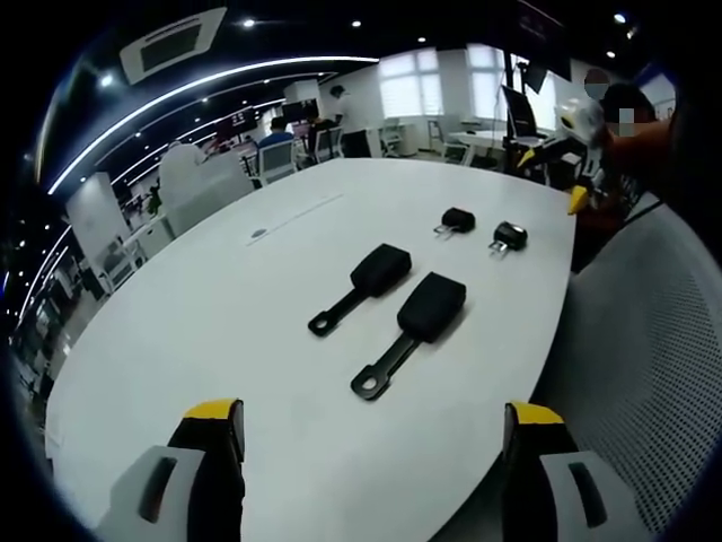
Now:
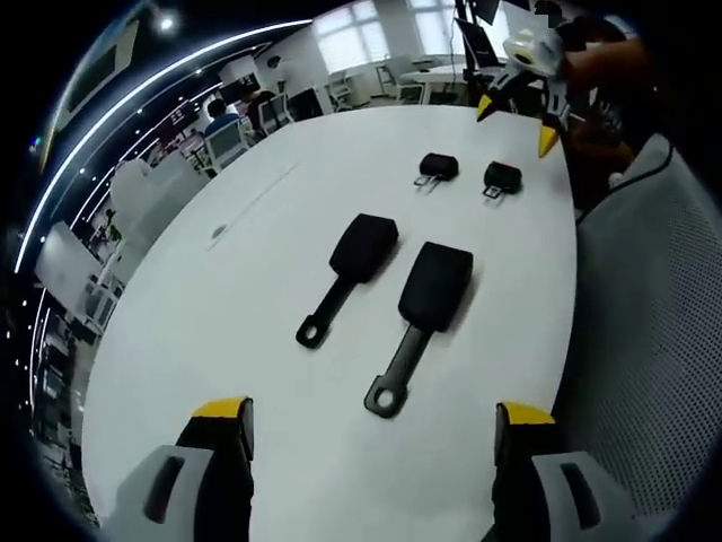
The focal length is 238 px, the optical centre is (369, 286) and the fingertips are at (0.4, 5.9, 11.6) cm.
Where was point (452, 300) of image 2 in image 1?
[441, 317]
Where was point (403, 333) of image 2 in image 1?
[396, 338]
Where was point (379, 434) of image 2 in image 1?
[359, 412]
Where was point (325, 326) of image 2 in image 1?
[335, 322]
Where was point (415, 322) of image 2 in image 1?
[408, 331]
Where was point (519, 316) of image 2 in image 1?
[498, 343]
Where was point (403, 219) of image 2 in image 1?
[418, 256]
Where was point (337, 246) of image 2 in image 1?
[359, 265]
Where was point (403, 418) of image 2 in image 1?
[382, 402]
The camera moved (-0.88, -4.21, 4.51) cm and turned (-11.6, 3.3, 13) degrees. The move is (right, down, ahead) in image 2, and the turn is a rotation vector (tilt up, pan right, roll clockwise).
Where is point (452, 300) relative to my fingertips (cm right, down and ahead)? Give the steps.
Same point in image 1: (441, 317)
Lens distortion: small
Without the rotation = (441, 317) rotated by (11.6, -3.3, -13) degrees = (426, 254)
Parallax in y = 254 - 300 = -46 px
Pixels from centre = 254 - 286 = -32 px
Depth = (focal length * move down - pixels from centre * move ahead) / parallax = (238 * (-4.21) - (-32) * 4.51) / (-46) = (-1001.98 - (-144.32)) / (-46) = -857.66 / (-46) = 18.6 cm
Right of the camera ~ 6.7 cm
Down from the camera ~ 1.1 cm
From the fingertips = (right, down, depth) - fingertips = (6.7, 1.1, 18.6) - (0.4, 5.9, 11.6) = (6.3, -4.8, 7.0) cm
Between the fingers? no
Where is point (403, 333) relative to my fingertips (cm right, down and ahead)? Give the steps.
Same point in image 1: (396, 338)
Lens distortion: small
Without the rotation = (396, 338) rotated by (11.6, -3.3, -13) degrees = (387, 284)
Parallax in y = 284 - 333 = -49 px
Pixels from centre = 284 - 286 = -2 px
Depth = (focal length * move down - pixels from centre * move ahead) / parallax = (238 * (-4.21) - (-2) * 4.51) / (-49) = (-1001.98 - (-9.02)) / (-49) = -992.96 / (-49) = 20.3 cm
Right of the camera = (x - centre x) * depth / focal length = (403 - 369) * 20.3 / 238 = 2.9 cm
Down from the camera = (y - centre y) * depth / focal length = (333 - 286) * 20.3 / 238 = 4.0 cm
From the fingertips = (right, down, depth) - fingertips = (2.9, 4.0, 20.3) - (0.4, 5.9, 11.6) = (2.5, -1.9, 8.7) cm
Between the fingers? no
